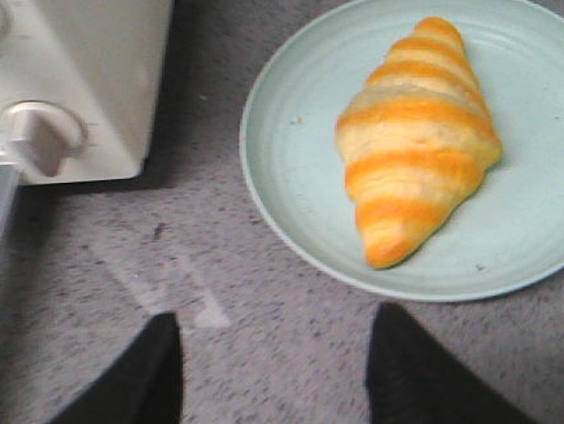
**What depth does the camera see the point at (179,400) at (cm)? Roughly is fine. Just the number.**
11

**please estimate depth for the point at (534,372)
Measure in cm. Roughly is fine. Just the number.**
29

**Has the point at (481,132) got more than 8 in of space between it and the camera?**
yes

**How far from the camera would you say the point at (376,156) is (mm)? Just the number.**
310

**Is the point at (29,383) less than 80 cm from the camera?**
yes

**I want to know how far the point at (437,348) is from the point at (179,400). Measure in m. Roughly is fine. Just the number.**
0.04

